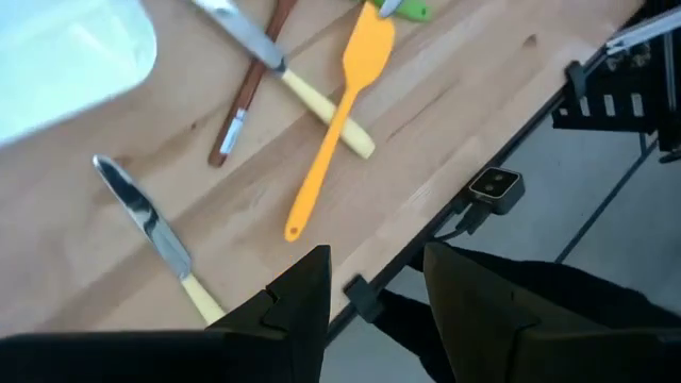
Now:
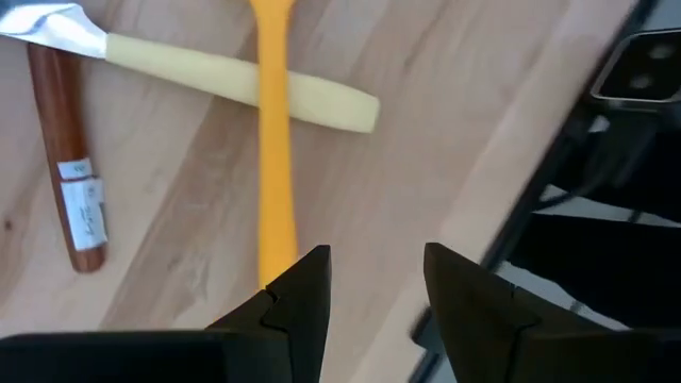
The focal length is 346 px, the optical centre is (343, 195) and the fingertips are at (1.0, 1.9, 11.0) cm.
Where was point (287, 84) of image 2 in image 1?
[344, 122]
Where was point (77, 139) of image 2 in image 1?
[250, 101]
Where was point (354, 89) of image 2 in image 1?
[368, 136]
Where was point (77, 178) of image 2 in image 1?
[239, 118]
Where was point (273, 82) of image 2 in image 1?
[340, 119]
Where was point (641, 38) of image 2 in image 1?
[492, 169]
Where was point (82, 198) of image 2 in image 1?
[236, 128]
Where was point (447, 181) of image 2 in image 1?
[389, 203]
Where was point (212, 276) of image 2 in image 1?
[263, 197]
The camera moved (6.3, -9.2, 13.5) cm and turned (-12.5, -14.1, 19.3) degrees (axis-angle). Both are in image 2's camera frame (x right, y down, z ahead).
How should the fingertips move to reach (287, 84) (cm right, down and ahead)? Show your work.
Same point in image 1: (344, 122)
Lens distortion: small
Corrected for the turn = (344, 122) rotated by (12.5, 14.1, -19.3) degrees = (392, 25)
Disparity in x = 392 - 287 = 105 px
Pixels from centre = 392 - 343 = 49 px
Depth = (focal length × move right - pixels from centre × move ahead) / disparity = (346 × 6.3 - 49 × 13.5) / 105 = (2179.8 - 661.5) / 105 = 1518.3 / 105 = 14.5 cm
Right of the camera = (x - centre x) × depth / focal length = (287 - 343) × 14.5 / 346 = -2.3 cm
Down from the camera = (y - centre y) × depth / focal length = (84 - 195) × 14.5 / 346 = -4.7 cm
Offset = (right, down, depth) - fingertips = (-2.3, -4.7, 14.5) - (1.0, 1.9, 11.0) = (-3.3, -6.6, 3.5) cm
If I closed now, would that point be between the fingertips? no
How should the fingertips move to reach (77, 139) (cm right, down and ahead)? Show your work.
Same point in image 1: (250, 101)
Lens distortion: small
Corrected for the turn = (250, 101) rotated by (12.5, 14.1, -19.3) degrees = (293, 46)
Disparity in x = 293 - 77 = 216 px
Pixels from centre = 293 - 343 = -50 px
Depth = (focal length × move right - pixels from centre × move ahead) / disparity = (346 × 6.3 - (-50) × 13.5) / 216 = (2179.8 - (-675)) / 216 = 2854.8 / 216 = 13.2 cm
Right of the camera ≈ -10.3 cm
Down from the camera ≈ -2.1 cm
Offset = (right, down, depth) - fingertips = (-10.3, -2.1, 13.2) - (1.0, 1.9, 11.0) = (-11.3, -4.0, 2.2) cm
If I closed now, would that point be between the fingertips? no
